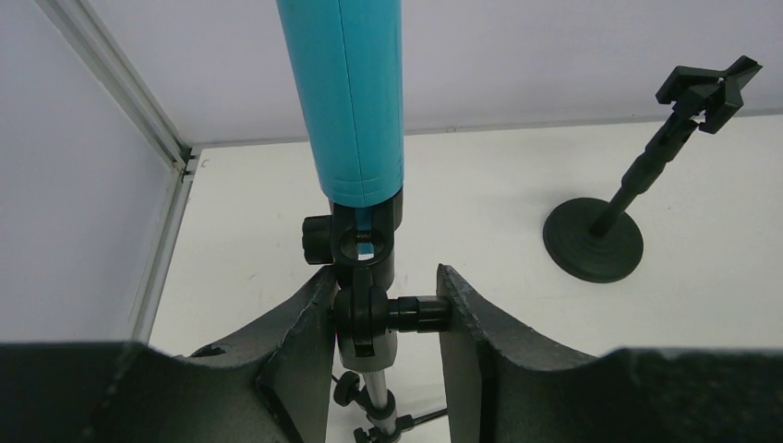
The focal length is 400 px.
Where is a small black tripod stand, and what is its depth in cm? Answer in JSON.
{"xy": [594, 244], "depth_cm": 45.4}
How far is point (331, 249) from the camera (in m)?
0.135
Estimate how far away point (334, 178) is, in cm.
13.1
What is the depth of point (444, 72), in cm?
52.4
